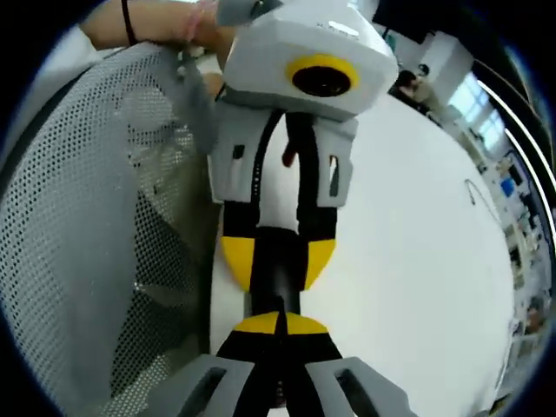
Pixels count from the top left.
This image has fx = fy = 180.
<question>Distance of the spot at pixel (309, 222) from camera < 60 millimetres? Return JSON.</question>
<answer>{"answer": false}</answer>
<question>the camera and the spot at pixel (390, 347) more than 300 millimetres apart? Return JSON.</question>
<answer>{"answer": false}</answer>
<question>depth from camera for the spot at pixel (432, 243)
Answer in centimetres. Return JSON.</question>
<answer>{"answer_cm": 19.8}</answer>
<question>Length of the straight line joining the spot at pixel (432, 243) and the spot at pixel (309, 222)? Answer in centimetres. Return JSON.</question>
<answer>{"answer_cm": 22.0}</answer>
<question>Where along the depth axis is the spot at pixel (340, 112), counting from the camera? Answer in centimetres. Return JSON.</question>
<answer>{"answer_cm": 8.0}</answer>
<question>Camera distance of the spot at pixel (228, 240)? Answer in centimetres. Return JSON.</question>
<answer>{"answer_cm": 10.9}</answer>
